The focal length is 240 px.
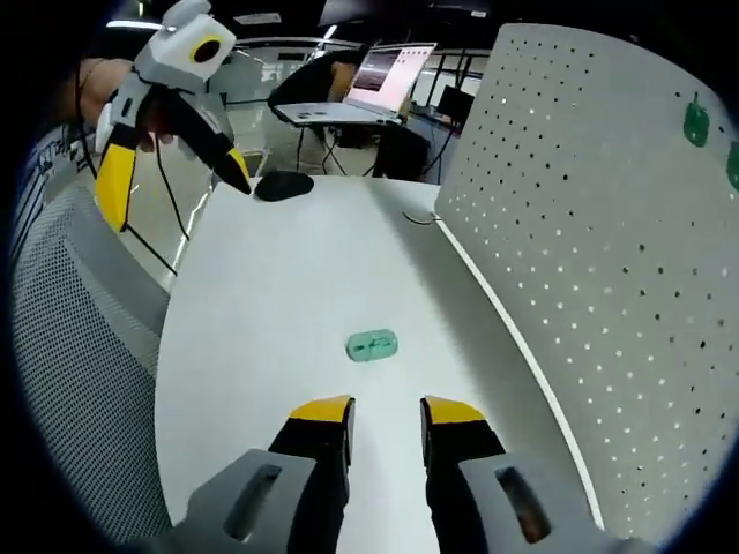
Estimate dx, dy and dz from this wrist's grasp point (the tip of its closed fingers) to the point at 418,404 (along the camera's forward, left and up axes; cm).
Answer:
(5.6, -1.7, -4.5)

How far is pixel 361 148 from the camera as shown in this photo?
10.158ft

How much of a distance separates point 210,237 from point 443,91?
110.70 inches

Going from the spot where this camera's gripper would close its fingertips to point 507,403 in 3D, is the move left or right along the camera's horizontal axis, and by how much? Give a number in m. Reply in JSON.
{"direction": "right", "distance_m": 0.109}

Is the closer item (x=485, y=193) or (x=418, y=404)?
(x=418, y=404)

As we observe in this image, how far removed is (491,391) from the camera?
0.668 feet

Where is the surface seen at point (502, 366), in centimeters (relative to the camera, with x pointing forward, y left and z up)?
(22.8, -12.6, -8.8)

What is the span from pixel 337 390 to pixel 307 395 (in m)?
0.024

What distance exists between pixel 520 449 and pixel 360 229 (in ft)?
1.087

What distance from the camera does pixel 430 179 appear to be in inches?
88.46

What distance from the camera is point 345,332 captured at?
218 mm

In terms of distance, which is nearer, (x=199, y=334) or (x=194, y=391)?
(x=194, y=391)

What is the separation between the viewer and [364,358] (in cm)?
20.0

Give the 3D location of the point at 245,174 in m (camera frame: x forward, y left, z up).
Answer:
(0.184, 0.129, 0.102)

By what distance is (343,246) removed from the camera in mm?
303

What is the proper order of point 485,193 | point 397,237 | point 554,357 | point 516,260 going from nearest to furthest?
point 554,357 < point 516,260 < point 485,193 < point 397,237

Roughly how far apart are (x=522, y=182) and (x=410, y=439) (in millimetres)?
281

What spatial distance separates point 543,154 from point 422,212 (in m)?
0.246

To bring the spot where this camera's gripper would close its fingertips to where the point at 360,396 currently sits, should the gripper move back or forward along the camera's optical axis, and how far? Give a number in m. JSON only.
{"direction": "forward", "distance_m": 0.051}

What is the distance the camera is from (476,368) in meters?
0.220

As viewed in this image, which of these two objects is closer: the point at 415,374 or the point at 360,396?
the point at 360,396

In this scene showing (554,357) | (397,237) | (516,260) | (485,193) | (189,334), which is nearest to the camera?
(189,334)

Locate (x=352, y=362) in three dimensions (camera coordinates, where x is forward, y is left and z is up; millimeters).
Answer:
(198, 27, -67)

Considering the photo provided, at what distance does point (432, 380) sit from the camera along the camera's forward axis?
0.664 ft

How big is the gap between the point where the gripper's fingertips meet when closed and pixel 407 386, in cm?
7.4

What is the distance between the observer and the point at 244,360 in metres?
0.172

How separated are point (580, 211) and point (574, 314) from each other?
0.324ft
